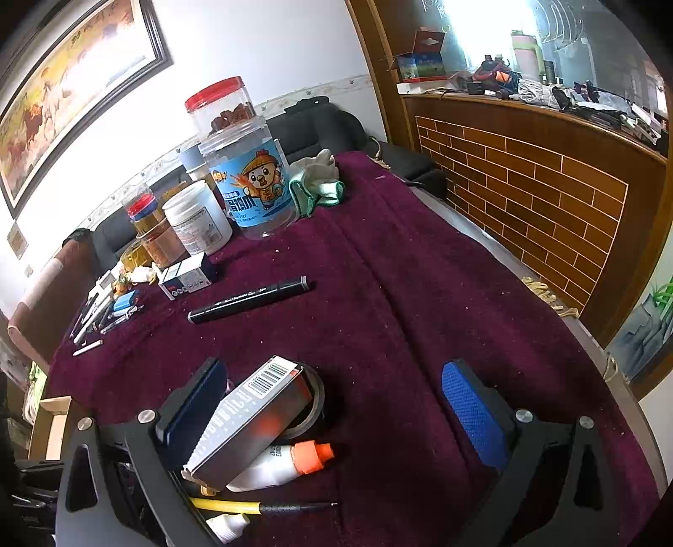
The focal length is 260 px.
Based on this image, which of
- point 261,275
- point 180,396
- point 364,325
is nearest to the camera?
point 180,396

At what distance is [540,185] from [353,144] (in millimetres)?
1032

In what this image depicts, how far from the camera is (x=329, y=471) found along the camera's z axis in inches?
5.04

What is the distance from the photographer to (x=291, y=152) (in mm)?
1299

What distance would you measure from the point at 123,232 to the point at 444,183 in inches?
69.95

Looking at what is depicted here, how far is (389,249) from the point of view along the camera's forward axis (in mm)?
239

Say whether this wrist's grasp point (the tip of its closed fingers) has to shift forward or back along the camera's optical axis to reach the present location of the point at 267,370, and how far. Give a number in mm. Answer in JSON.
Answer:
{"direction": "forward", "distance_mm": 22}

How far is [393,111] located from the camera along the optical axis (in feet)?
4.06

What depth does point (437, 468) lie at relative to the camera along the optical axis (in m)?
0.11

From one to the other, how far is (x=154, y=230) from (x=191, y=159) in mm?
149

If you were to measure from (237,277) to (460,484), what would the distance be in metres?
0.31

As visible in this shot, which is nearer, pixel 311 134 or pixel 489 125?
pixel 489 125

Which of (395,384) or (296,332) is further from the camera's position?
(296,332)

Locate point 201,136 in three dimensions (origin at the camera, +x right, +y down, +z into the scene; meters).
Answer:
(-0.176, -0.195, 0.268)

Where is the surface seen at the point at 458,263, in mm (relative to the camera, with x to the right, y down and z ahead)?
(105, -18, 201)

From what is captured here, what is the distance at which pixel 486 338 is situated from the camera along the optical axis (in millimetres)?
142

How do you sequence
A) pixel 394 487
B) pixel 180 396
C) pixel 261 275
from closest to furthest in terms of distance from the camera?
pixel 180 396 → pixel 394 487 → pixel 261 275

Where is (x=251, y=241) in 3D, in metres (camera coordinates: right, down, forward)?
(-0.124, -0.063, 0.366)

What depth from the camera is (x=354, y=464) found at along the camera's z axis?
128 millimetres

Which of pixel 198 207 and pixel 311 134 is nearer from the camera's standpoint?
pixel 198 207

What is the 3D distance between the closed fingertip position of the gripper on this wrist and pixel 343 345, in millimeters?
67

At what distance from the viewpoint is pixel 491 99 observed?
513mm

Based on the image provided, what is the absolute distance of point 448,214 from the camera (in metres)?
0.28

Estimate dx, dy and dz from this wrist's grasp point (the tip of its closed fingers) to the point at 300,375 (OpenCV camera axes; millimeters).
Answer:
(-22, 18, 17)

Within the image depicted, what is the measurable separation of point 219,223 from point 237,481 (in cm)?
35.9

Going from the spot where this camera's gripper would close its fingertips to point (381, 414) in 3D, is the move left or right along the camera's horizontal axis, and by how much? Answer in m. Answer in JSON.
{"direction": "right", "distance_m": 0.028}

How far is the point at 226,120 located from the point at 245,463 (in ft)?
1.15
